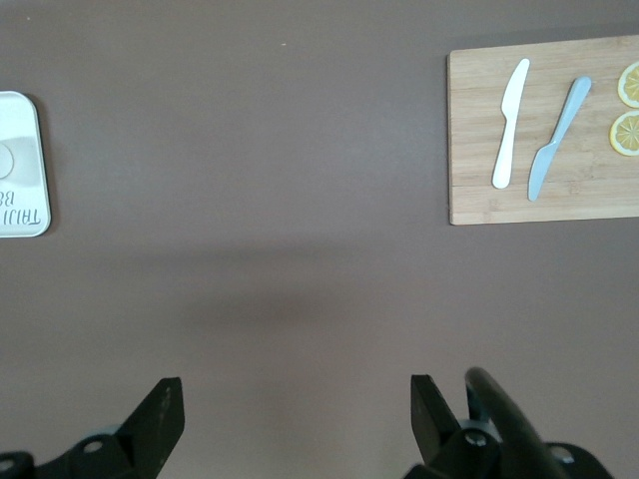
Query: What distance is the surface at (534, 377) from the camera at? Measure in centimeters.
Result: ~58.5 cm.
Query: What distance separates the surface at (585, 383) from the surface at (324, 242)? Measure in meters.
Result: ~0.450 m.
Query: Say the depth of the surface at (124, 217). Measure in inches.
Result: ~23.6 in.
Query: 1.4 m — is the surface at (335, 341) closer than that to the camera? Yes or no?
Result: Yes.
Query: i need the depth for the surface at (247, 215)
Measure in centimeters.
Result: ~58.5 cm.
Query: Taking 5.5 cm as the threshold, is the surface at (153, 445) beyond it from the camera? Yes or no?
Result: Yes.
